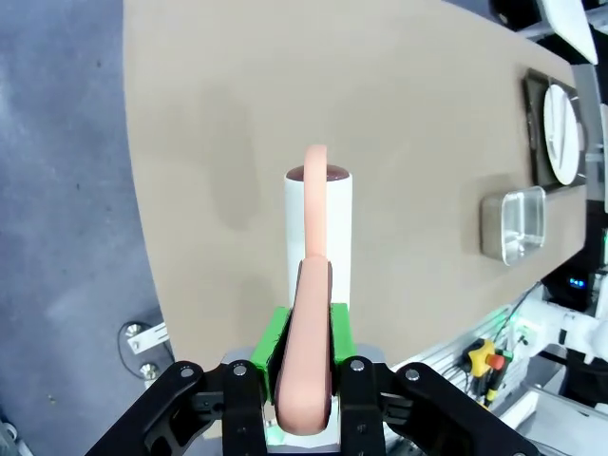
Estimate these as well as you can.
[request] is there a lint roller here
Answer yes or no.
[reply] Yes
